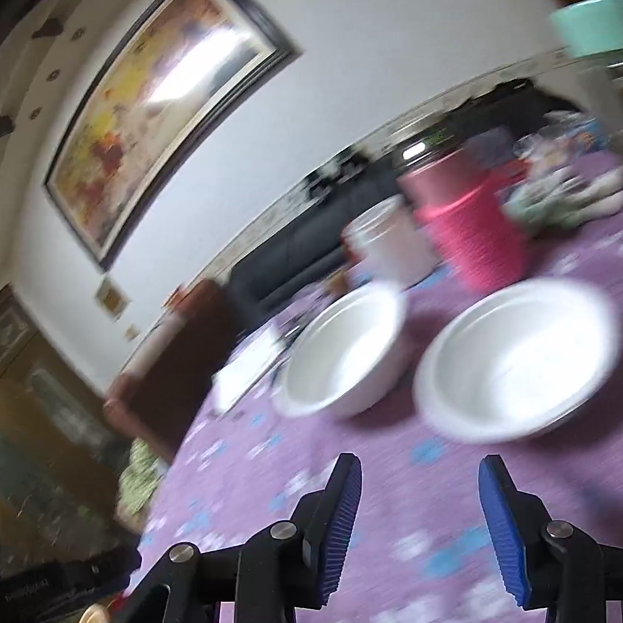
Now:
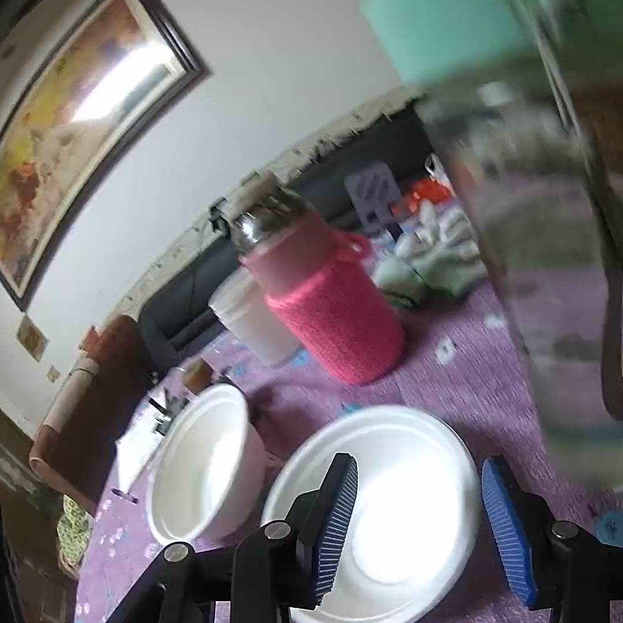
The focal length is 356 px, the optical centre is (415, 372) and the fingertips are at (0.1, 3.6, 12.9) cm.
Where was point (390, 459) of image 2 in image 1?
[532, 327]
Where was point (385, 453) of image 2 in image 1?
[527, 322]
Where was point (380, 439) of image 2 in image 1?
[524, 310]
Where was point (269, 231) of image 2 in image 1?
[436, 150]
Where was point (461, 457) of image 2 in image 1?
[603, 313]
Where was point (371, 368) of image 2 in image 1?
[505, 275]
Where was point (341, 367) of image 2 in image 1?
[482, 271]
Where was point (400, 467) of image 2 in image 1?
[539, 333]
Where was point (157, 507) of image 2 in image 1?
[291, 382]
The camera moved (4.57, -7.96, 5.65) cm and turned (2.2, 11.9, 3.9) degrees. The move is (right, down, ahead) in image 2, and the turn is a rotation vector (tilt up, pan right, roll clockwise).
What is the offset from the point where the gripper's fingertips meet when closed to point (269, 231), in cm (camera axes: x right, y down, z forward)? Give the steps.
In image 1: (436, 150)
Lens distortion: too large to triangulate
Depth by eye ≈ 20.3 cm
Right of the camera ≈ -9.4 cm
Down from the camera ≈ -9.1 cm
Offset = (right, down, depth) − fingertips = (-9.4, -9.1, 20.3) − (0.1, 3.6, 12.9) = (-9.5, -12.7, 7.4) cm
If I closed now, would that point be between the fingertips? no
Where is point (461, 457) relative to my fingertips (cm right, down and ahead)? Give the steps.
In image 1: (603, 313)
Lens distortion: too large to triangulate
Depth by eye ≈ 16.0 cm
Right of the camera = (x − centre x) × depth ÷ focal length = (461 − 415) × 16.0 ÷ 356 = 2.1 cm
Down from the camera = (y − centre y) × depth ÷ focal length = (457 − 372) × 16.0 ÷ 356 = 3.8 cm
Offset = (right, down, depth) − fingertips = (2.1, 3.8, 16.0) − (0.1, 3.6, 12.9) = (2.0, 0.2, 3.1) cm
If I closed now, would that point be between the fingertips? no
